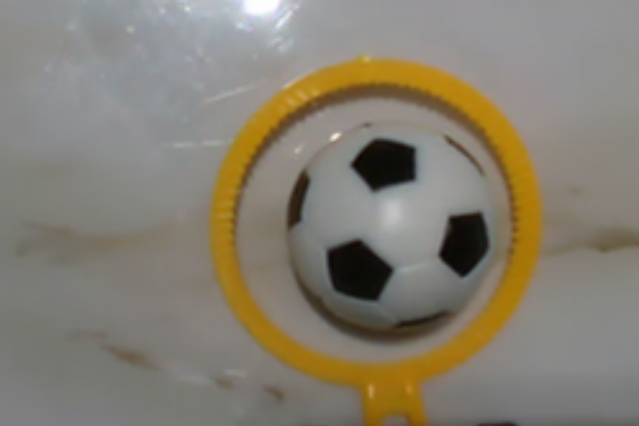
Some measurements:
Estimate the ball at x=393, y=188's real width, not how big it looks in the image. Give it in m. Roughly 0.032 m.
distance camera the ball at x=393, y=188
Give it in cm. Roughly 18.2 cm.
